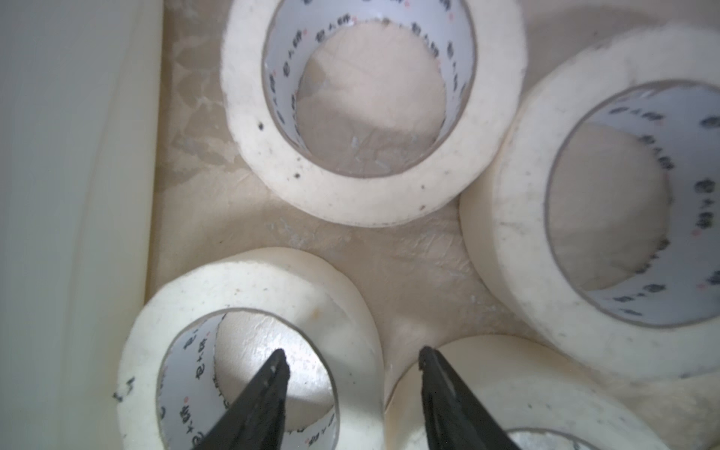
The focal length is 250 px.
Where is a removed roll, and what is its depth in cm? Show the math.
Position in the image: (473, 32)
Edge pixels: (227, 113), (513, 113)
Size in pixels = 513 - 227 = 286 px
True size ≈ 10.9 cm
Distance from the camera = focal length * true size / size in pixels = 250 * 10.9 / 286 = 9.5 cm
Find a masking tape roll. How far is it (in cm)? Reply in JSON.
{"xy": [638, 329], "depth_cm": 9.1}
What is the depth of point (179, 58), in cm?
13.8
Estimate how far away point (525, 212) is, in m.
0.09
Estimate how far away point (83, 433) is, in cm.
10.4
